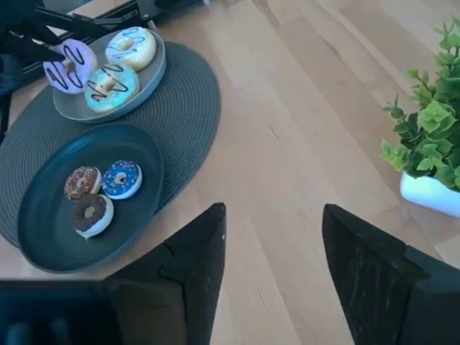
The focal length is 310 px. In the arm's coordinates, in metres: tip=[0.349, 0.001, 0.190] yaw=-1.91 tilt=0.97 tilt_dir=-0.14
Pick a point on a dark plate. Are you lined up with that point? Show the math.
Dark plate: pixel (55, 248)
Going straight down, the gripper lands at: (323, 313)
Error right in the image ≈ -0.290 m
Error up in the image ≈ 0.076 m
Image right, in the arm's axes = (cos(yaw), sin(yaw)) = (cos(-1.91), sin(-1.91)) = (-0.333, -0.943)
Image up, in the arm's axes = (-sin(yaw), cos(yaw)) = (0.943, -0.333)
Move = error right * image right + error up * image up = -0.290 * (-0.333, -0.943) + 0.076 * (0.943, -0.333) = (0.168, 0.248) m
Target = tip + move = (0.349, 0.001) + (0.168, 0.248) = (0.517, 0.249) m
Length of the move = sqrt(0.168^2 + 0.248^2) = 0.300 m
Lined up (within 0.02 m)? 0.300 >= 0.02, so no
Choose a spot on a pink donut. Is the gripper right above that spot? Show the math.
Pink donut: pixel (68, 72)
Going straight down, the gripper lands at: (323, 313)
Error right in the image ≈ -0.300 m
Error up in the image ≈ 0.307 m
Image right, in the arm's axes = (cos(yaw), sin(yaw)) = (cos(-1.91), sin(-1.91)) = (-0.333, -0.943)
Image up, in the arm's axes = (-sin(yaw), cos(yaw)) = (0.943, -0.333)
Move = error right * image right + error up * image up = -0.300 * (-0.333, -0.943) + 0.307 * (0.943, -0.333) = (0.389, 0.181) m
Target = tip + move = (0.349, 0.001) + (0.389, 0.181) = (0.738, 0.182) m
Length of the move = sqrt(0.389^2 + 0.181^2) = 0.429 m
Lined up (within 0.02 m)? 0.429 >= 0.02, so no
